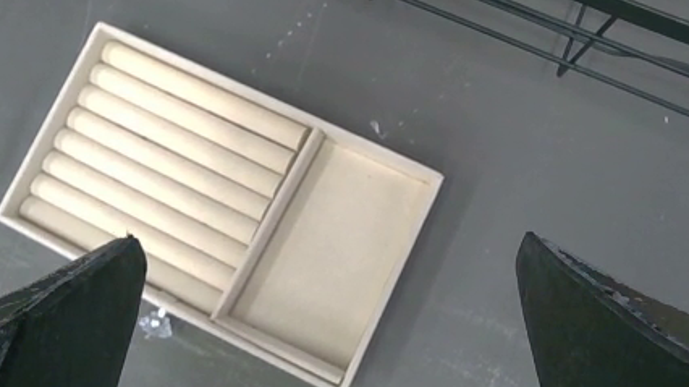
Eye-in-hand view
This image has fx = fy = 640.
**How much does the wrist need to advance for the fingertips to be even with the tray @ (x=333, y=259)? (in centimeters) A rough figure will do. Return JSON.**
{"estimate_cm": 12}

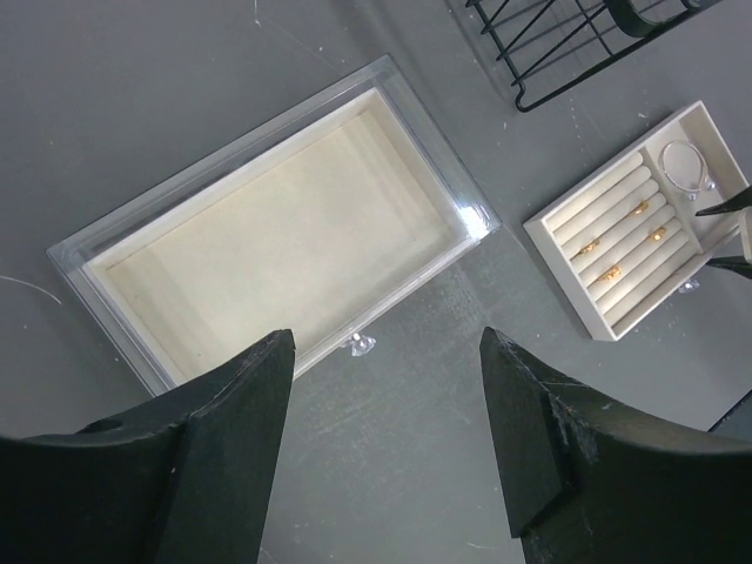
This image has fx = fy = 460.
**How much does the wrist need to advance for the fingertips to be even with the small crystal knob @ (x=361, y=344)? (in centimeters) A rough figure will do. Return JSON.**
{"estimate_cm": 10}

